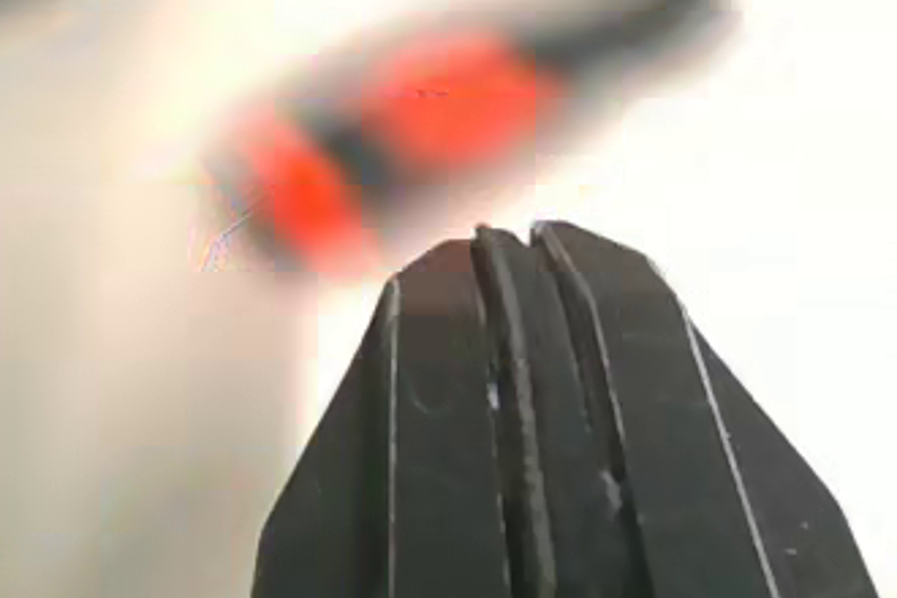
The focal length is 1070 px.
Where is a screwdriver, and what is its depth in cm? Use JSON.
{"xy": [324, 169], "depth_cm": 16.8}
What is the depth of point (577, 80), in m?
0.19
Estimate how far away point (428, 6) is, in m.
0.19
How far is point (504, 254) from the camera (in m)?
0.08
